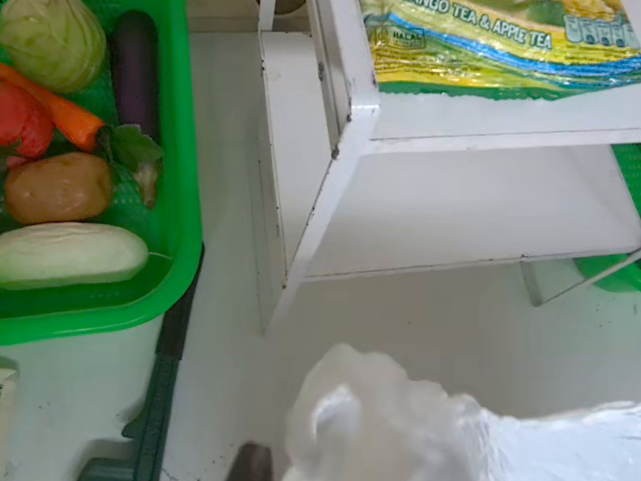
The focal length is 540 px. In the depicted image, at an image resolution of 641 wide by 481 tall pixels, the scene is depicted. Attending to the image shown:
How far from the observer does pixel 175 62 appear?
47.9 cm

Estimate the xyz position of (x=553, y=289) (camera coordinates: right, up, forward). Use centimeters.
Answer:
(24.8, -4.6, 58.6)

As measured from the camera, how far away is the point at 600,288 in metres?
0.596

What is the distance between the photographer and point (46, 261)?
1.468 ft

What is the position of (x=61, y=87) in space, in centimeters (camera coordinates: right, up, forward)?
(-24.5, 13.7, 50.0)

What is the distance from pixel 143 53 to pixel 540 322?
481 mm

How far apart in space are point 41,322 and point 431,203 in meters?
0.291

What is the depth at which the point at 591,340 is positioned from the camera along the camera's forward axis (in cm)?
57.3

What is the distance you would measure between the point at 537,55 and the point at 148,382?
0.398 metres

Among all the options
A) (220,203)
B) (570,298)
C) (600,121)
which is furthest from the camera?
(570,298)

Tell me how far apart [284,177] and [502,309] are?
29.7 centimetres

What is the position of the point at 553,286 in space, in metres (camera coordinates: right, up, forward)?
(0.249, -0.043, 0.587)

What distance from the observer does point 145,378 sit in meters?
0.483

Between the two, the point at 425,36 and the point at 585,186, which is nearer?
the point at 425,36

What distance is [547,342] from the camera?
56.4 cm

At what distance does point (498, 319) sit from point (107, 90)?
1.502 ft

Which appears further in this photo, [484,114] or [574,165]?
[574,165]

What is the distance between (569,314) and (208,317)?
36.9 cm

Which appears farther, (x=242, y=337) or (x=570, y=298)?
(x=570, y=298)

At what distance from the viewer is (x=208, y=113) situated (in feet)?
1.908

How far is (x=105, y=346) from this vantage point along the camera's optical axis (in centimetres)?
48.5

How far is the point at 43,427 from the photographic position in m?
0.457

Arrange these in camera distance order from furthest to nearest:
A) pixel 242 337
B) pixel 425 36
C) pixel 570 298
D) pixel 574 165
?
pixel 570 298 → pixel 242 337 → pixel 574 165 → pixel 425 36
